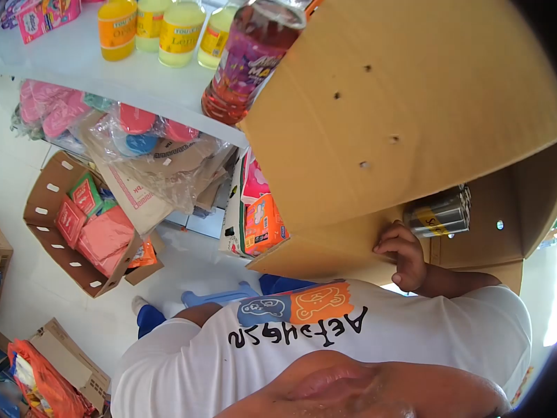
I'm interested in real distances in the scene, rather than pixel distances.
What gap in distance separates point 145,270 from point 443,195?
0.922m

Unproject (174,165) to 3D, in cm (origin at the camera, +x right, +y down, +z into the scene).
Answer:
(-23.1, -9.8, 43.2)

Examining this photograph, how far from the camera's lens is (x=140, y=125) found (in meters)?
0.332

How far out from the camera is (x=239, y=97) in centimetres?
19.2

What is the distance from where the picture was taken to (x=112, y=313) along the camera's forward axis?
33.12 inches

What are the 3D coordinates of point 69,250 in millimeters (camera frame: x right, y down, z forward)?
(-708, 147, 455)

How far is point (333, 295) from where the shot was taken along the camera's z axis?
26.1cm

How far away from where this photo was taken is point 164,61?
0.202 metres

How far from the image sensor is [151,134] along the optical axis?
0.354 metres

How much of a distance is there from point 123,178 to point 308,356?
0.524m

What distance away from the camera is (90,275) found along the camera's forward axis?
0.466 metres

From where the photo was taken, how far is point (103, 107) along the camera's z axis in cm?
35.8

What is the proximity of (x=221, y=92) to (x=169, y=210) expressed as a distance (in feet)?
1.177

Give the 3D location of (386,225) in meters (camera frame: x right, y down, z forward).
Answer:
(0.183, 0.028, 0.326)

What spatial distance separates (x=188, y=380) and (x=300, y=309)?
16.3cm

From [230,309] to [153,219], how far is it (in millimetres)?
312

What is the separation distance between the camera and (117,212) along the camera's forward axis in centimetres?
54.7

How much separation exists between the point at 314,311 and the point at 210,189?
16.08 inches
